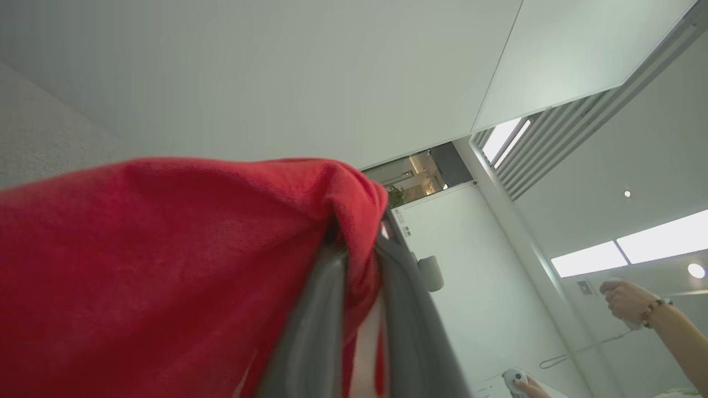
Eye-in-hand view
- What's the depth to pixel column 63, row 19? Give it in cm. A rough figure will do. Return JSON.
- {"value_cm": 41}
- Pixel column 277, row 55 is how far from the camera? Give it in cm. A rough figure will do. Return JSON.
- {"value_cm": 58}
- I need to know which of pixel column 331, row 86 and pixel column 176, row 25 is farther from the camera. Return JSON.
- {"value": "pixel column 331, row 86"}
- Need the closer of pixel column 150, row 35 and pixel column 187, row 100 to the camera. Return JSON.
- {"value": "pixel column 150, row 35"}
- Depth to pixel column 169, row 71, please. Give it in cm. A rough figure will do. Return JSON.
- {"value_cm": 55}
